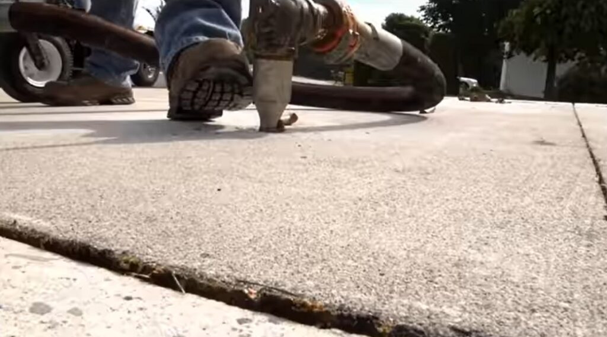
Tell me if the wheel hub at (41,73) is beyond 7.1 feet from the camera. Yes.
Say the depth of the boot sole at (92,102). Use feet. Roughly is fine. 12
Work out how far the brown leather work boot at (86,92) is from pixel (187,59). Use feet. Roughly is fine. 3
